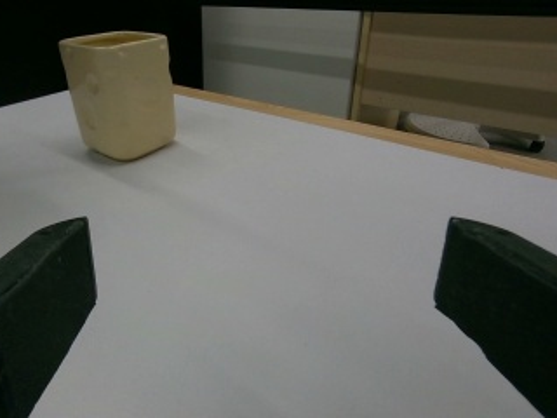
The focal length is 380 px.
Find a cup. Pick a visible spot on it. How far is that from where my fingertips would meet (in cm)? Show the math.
Where the fingertips would meet: pixel (260, 237), depth ~ 11.2 cm
Cup: pixel (115, 61), depth ~ 32.7 cm
Forward = object depth - fingertip depth = 32.7 - 11.2 = 21.5 cm
Right of the fingertips ~ -10.8 cm
Down from the fingertips ~ -13.7 cm
Distance = sqrt(forward**2 + right**2 + down**2) = sqrt(21.5**2 + (-10.8)**2 + (-13.7)**2) = 27.7 cm
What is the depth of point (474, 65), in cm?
118.4
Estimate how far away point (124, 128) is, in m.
0.359
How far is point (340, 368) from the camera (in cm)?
18.0
